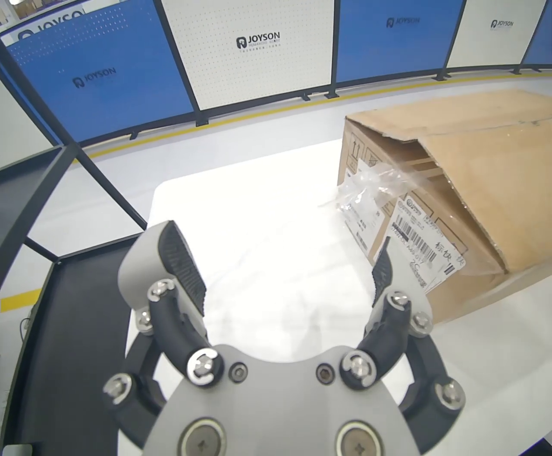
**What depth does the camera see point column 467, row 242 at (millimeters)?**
143

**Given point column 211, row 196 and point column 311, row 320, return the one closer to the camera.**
point column 311, row 320

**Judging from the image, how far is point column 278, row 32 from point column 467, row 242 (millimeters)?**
2475

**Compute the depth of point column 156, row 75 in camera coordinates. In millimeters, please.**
1843

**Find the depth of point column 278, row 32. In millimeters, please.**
1816

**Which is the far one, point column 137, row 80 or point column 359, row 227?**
point column 137, row 80

